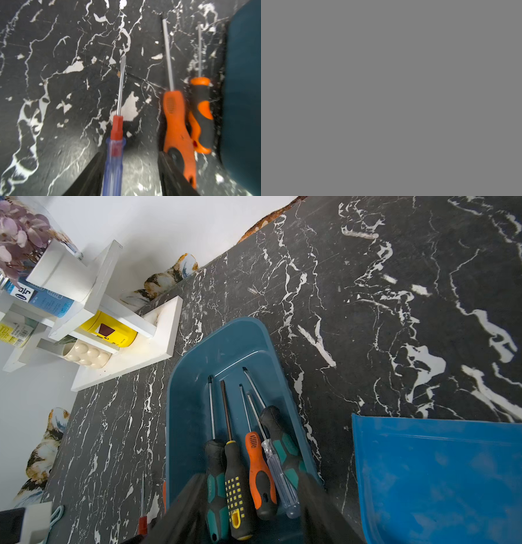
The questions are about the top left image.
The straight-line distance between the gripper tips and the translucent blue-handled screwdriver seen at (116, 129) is 0.031 meters.
